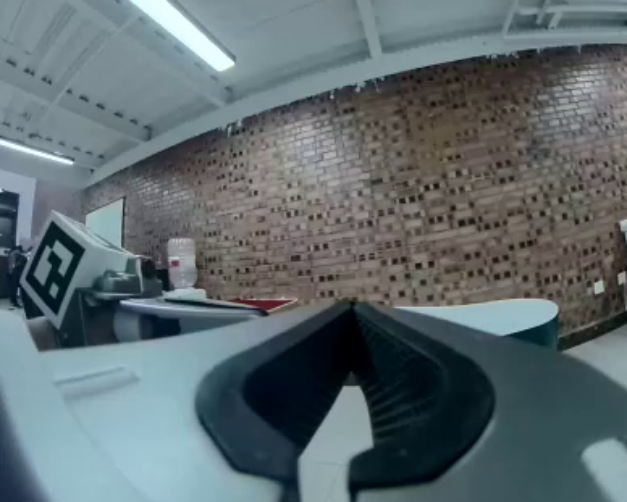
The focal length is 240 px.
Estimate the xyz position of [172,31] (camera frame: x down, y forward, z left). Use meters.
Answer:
(-1.299, 1.081, 0.984)

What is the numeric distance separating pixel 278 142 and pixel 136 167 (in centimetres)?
228.4

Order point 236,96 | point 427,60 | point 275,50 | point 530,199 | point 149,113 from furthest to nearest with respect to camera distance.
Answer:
1. point 149,113
2. point 236,96
3. point 275,50
4. point 427,60
5. point 530,199

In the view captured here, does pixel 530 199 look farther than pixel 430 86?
No

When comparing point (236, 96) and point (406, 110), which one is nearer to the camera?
point (406, 110)

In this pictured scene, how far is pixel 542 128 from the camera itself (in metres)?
1.182

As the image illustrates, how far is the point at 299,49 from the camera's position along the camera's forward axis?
1.738 m

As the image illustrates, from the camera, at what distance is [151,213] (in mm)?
2734

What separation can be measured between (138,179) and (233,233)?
1855 mm

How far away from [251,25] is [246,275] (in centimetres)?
210.9

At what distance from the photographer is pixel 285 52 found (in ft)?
5.820

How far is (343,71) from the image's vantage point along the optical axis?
1765 mm

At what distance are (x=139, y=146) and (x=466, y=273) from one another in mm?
4039

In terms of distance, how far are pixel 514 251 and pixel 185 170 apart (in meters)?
3.140

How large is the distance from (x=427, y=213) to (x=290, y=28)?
188.2 centimetres

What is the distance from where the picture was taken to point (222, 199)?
2.281m

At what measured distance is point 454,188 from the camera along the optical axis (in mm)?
1498

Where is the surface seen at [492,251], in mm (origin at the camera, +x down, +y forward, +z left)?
(58, 1432, -1203)

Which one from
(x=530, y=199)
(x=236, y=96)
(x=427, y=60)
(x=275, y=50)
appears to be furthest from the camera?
(x=236, y=96)

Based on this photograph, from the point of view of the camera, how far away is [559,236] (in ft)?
4.018

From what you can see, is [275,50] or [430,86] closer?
[430,86]

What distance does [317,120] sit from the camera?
1875 mm

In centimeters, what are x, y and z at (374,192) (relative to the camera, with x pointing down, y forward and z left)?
(-41.9, 172.6, -44.3)
